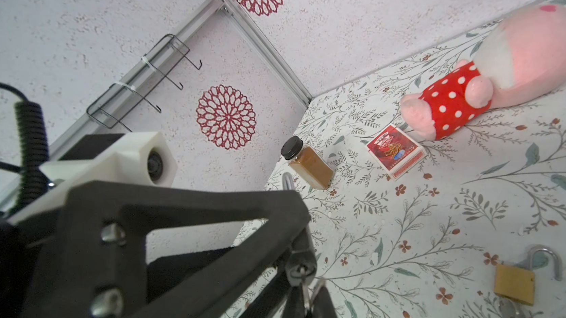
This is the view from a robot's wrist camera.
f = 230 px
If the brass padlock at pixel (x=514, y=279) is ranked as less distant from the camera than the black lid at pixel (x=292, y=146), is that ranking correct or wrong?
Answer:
correct
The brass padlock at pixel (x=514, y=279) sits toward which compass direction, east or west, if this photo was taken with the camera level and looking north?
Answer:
east
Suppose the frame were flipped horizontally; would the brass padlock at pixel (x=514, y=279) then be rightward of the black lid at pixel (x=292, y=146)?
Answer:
no
